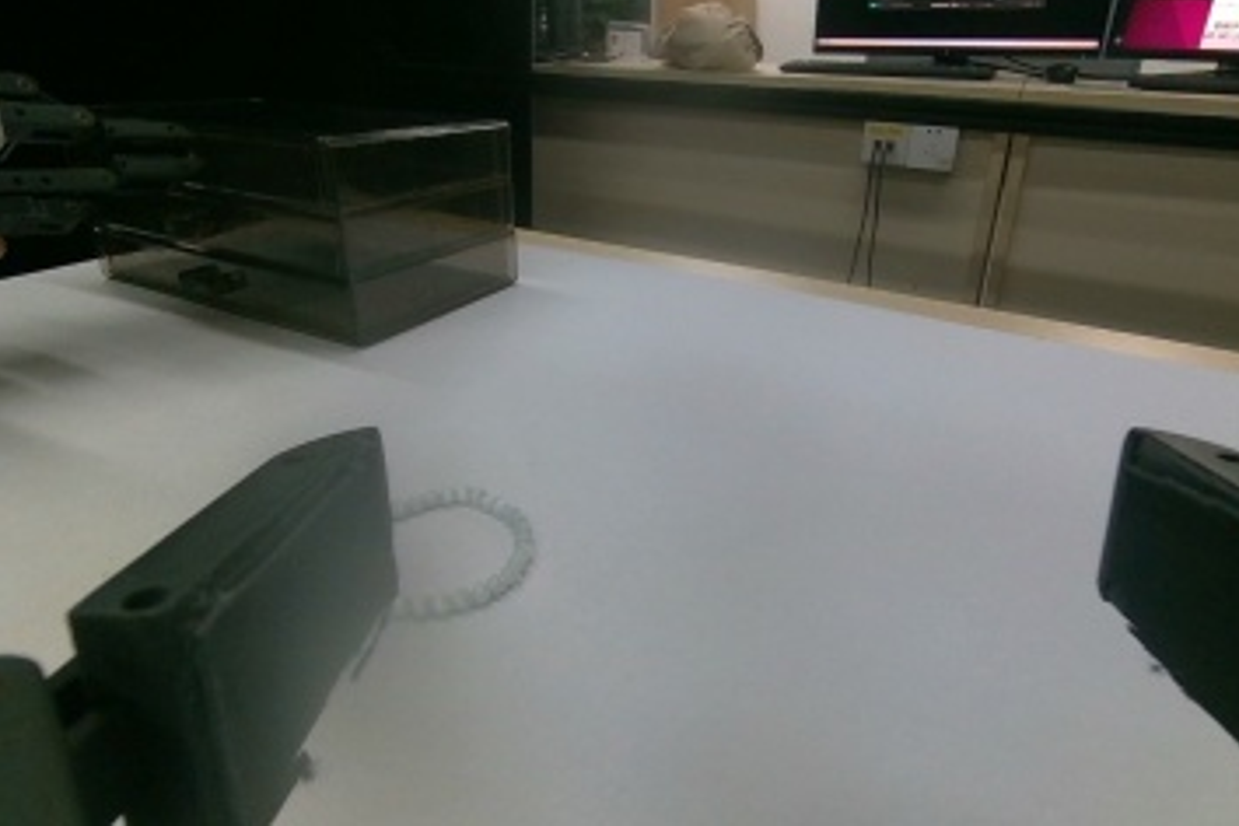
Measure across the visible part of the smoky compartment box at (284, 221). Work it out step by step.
Actual size ≈ 23.0 cm
Edges: (116, 207), (513, 241)
Size in the image = √((513 − 116)² + (241 − 207)²) = 398 px
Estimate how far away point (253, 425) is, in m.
0.319
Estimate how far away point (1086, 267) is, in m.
1.383
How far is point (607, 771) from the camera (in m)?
0.176
